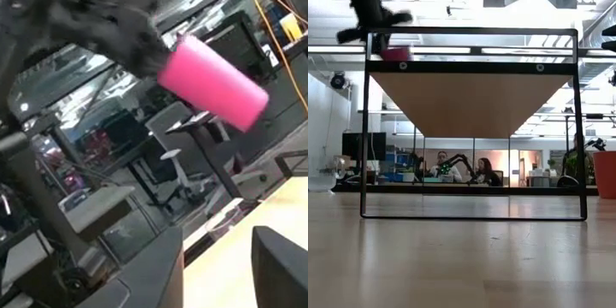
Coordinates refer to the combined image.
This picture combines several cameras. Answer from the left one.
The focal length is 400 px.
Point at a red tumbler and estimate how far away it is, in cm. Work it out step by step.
Location: (212, 81)
Opposite edges: (170, 55), (259, 114)
Span in the image = √((259 - 170)² + (114 - 55)²) = 107 px
Actual span ≈ 14.0 cm
Distance from the camera = focal length · actual span / span in the image = 400 · 14.0 / 107 = 52.3 cm
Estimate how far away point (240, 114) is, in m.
0.534
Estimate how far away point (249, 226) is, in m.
0.443
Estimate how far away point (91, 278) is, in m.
0.713
